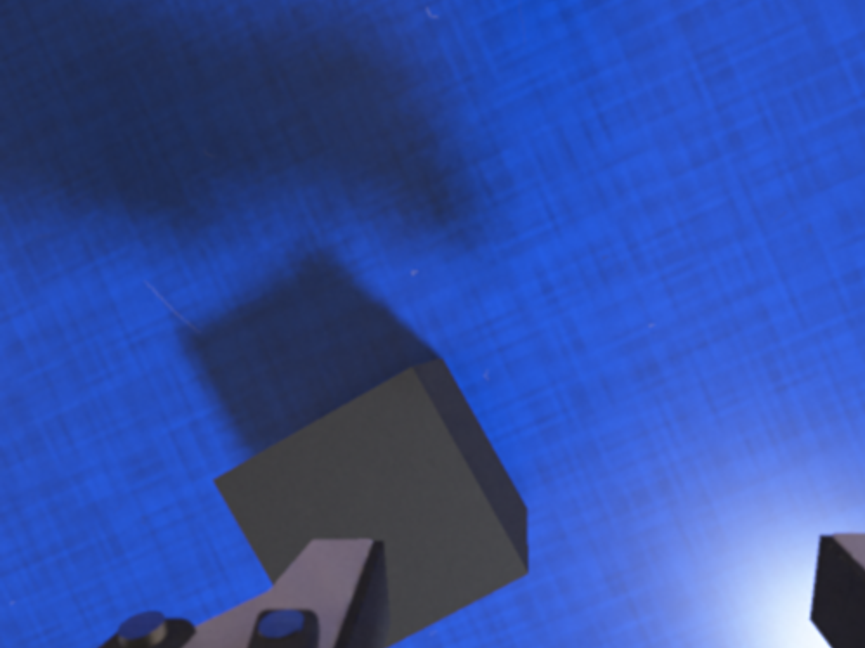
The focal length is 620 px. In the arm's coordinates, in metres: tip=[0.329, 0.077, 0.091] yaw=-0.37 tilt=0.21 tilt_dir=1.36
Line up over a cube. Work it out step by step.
Cube: at (394, 494)
Going straight down, the gripper lands at: (558, 449)
Error right in the image ≈ -0.040 m
Error up in the image ≈ 0.000 m
Image right, in the arm's axes = (cos(yaw), sin(yaw)) = (cos(-0.37), sin(-0.37)) = (0.932, -0.362)
Image up, in the arm's axes = (-sin(yaw), cos(yaw)) = (0.362, 0.932)
Move = error right × image right + error up × image up = -0.040 × (0.932, -0.362) + 0.000 × (0.362, 0.932) = (-0.037, 0.014) m
New position = tip + move = (0.329, 0.077) + (-0.037, 0.014) = (0.292, 0.091) m
Distance to move = √((-0.037)² + 0.014²) = 0.040 m
Lined up before moving (within 0.02 m)? 0.040 ≥ 0.02, so no
